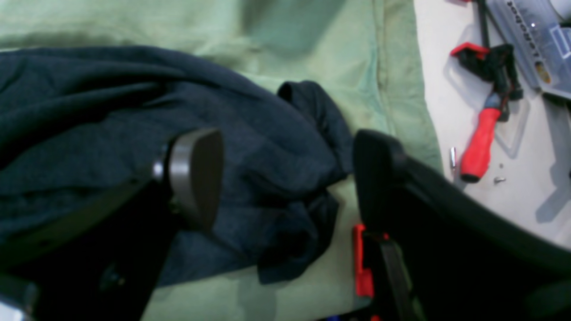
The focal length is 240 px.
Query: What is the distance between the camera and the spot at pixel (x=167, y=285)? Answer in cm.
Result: It's roughly 15.3 cm from the lens.
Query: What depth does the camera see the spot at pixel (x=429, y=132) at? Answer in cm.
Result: 22.0 cm or so.
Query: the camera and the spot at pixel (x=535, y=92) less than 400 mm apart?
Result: yes
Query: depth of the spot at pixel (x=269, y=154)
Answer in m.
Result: I'd estimate 0.166 m.
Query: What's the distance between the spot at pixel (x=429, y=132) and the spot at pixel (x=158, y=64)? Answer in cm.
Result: Somewhere around 22.3 cm.
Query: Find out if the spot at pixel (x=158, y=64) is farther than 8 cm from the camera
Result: yes
